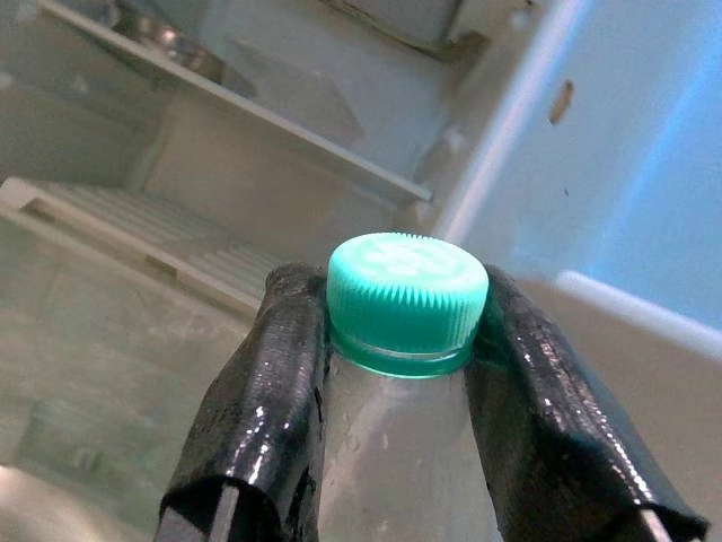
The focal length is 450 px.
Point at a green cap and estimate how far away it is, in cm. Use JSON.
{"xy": [406, 296], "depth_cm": 7.2}
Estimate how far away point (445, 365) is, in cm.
7.9
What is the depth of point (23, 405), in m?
0.413
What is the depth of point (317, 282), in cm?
8.6
